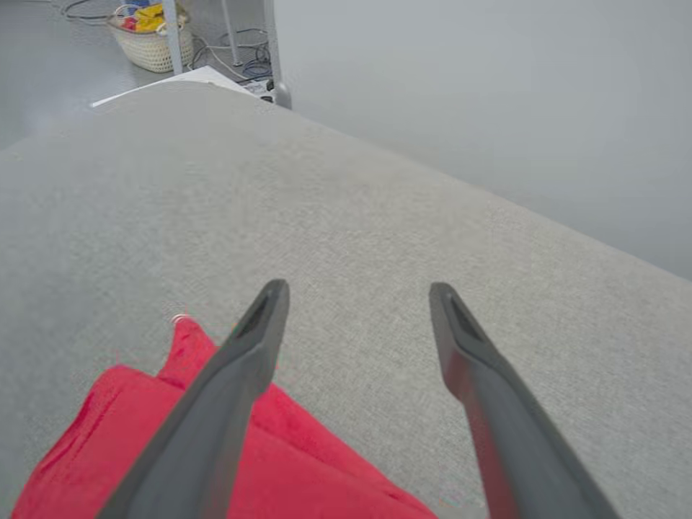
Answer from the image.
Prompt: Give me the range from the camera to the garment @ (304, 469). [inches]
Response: Roughly 7.8 in.

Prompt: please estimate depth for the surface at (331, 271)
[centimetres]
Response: Estimated at 29.8 cm.

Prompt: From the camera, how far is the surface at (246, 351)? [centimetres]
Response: The surface at (246, 351) sits about 8.0 cm away.

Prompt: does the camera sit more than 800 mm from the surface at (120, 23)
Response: yes

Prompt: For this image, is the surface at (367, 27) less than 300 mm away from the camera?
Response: no

